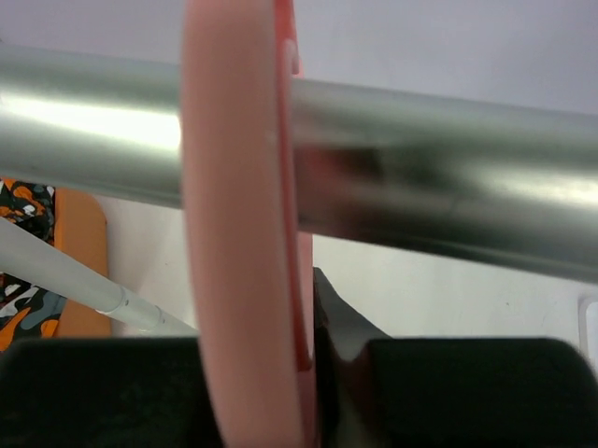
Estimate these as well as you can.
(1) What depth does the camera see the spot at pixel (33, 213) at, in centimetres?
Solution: around 41.9 centimetres
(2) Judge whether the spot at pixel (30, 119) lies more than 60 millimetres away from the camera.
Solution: yes
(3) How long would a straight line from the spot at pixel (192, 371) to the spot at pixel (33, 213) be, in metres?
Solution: around 0.487 metres
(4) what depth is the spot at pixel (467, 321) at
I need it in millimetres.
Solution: around 538 millimetres
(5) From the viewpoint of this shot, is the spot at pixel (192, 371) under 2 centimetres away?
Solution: no
